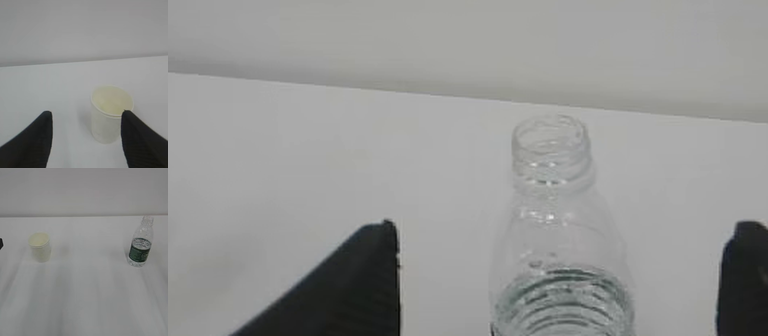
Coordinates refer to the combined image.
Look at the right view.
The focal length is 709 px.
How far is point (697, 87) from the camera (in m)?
0.563
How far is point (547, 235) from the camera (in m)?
0.271
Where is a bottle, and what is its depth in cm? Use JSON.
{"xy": [562, 307], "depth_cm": 27.7}
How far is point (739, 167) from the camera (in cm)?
51.4
